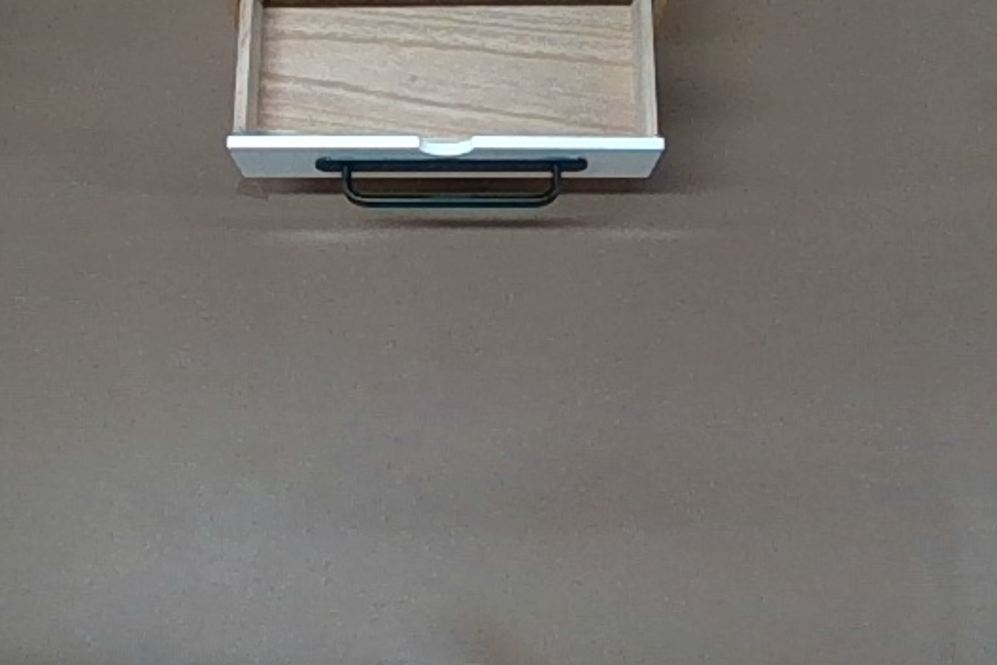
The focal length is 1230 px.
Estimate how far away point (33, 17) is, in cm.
116.7
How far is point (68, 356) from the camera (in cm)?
106.3
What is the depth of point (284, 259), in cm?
108.7
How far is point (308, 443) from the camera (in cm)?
103.6
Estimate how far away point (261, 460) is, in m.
1.030
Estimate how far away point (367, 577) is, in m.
1.001
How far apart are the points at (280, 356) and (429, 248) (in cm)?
16.0
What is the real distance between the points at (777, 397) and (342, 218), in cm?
40.7
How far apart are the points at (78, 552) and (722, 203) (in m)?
0.627
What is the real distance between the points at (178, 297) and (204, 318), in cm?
3.0
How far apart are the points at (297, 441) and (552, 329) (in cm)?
23.7
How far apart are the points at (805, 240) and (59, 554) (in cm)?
69.0
